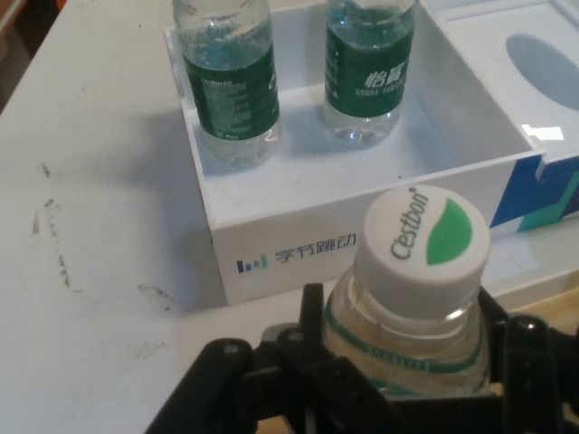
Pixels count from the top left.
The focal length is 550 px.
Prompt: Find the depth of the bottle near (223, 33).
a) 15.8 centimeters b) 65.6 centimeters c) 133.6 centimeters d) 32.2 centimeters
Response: d

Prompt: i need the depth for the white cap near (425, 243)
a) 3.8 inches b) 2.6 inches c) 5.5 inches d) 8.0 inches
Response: c

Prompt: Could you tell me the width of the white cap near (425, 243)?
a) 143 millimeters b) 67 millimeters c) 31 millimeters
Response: c

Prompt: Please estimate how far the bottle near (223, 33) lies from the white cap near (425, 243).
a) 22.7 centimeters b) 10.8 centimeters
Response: a

